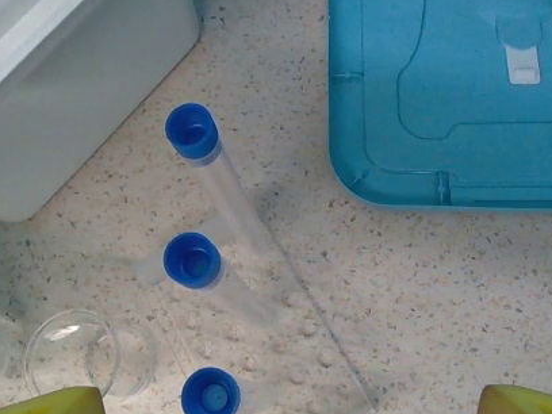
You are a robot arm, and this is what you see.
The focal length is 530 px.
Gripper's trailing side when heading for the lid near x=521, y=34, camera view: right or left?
Left.

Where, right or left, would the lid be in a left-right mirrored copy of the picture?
Left.

